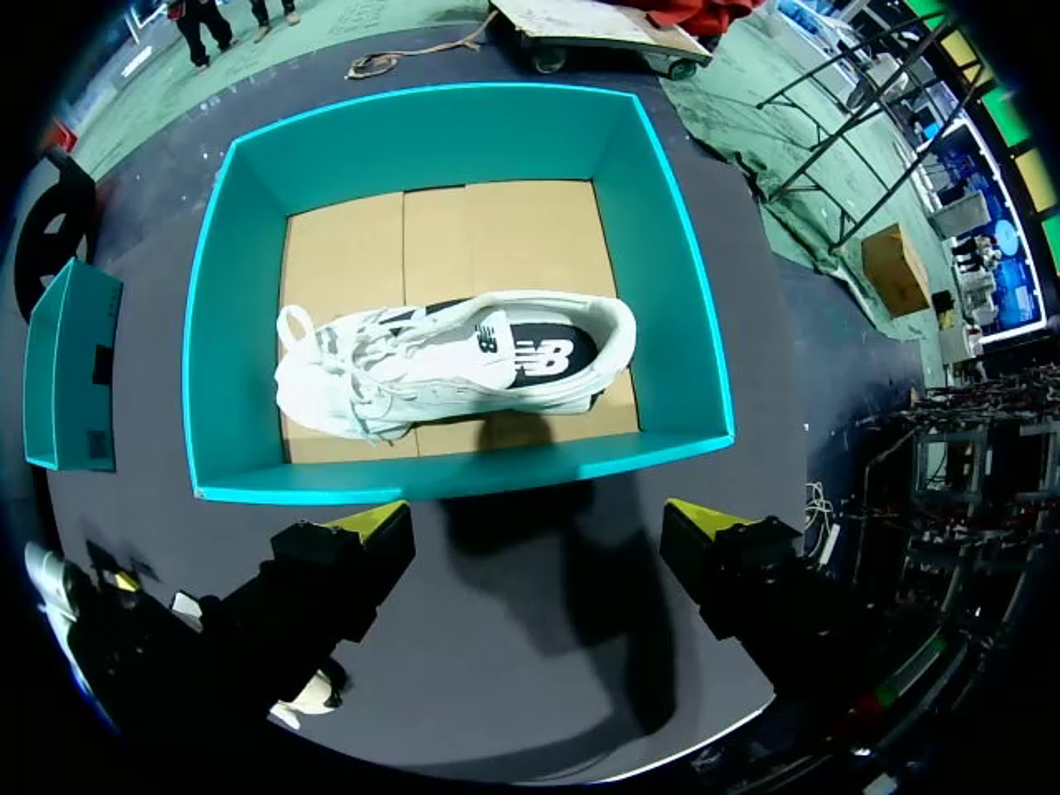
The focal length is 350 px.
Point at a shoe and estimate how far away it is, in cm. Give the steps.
Location: (370, 373)
Opposite edges: (452, 302), (459, 414)
Size in the image = sqrt((459 - 452)^2 + (414 - 302)^2) = 112 px
True size: about 7.4 cm
Depth = focal length * true size / size in the image = 350 * 7.4 / 112 = 23.1 cm
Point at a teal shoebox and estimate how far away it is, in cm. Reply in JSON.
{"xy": [436, 136], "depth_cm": 25.2}
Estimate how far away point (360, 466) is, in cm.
25.5
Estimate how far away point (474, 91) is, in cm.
20.8
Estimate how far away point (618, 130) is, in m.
0.267
